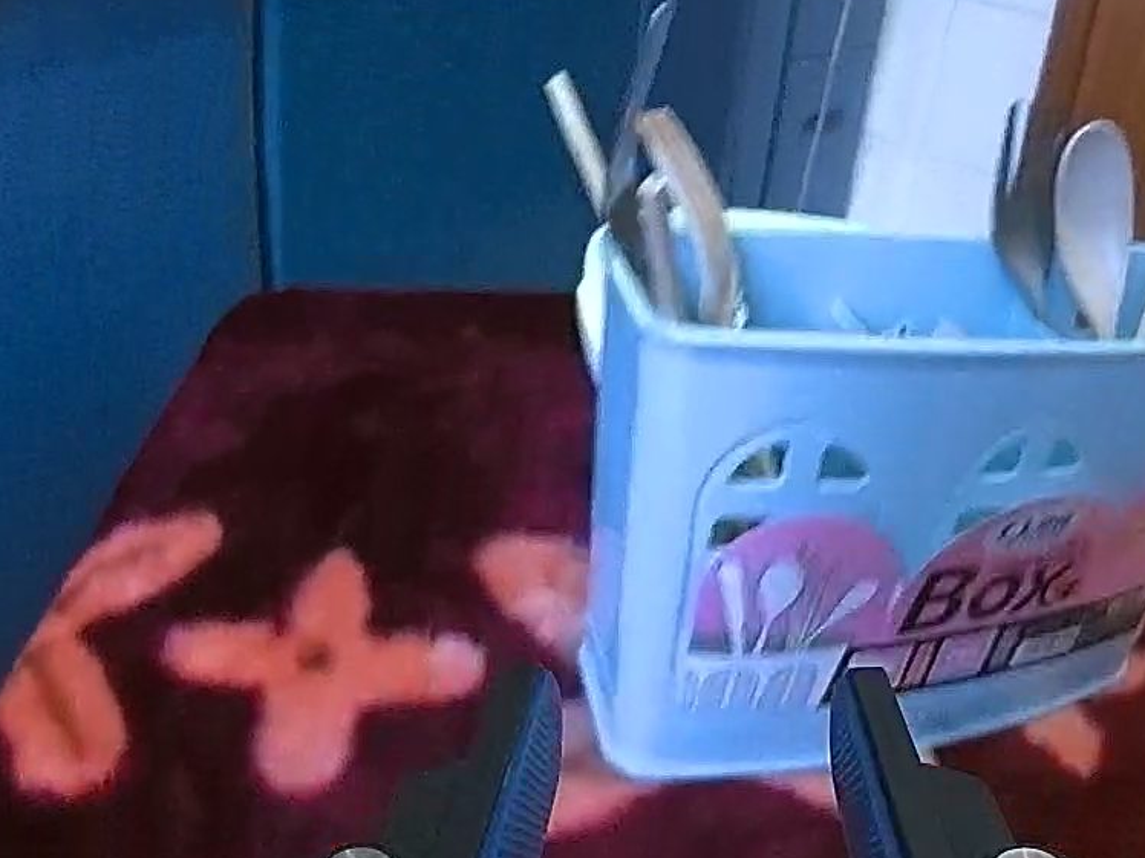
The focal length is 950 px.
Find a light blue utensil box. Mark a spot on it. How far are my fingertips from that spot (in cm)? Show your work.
Where the fingertips would meet: at (701, 692), depth ≈ 13.1 cm
Light blue utensil box: at (965, 507), depth ≈ 21.8 cm
Forward = object depth − fingertip depth = 21.8 − 13.1 = 8.7 cm
Right of the fingertips ≈ 6.2 cm
Down from the fingertips ≈ -2.0 cm
Straight-line distance = √(forward² + right² + down²) = √(8.7² + 6.2² + (-2.0)²) = 10.9 cm
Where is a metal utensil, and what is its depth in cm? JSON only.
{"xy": [1092, 182], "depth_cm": 24.8}
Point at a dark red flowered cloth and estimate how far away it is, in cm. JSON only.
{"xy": [352, 513], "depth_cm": 33.2}
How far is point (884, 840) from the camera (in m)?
0.08
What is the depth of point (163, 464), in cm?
33.7
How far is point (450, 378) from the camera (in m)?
0.42
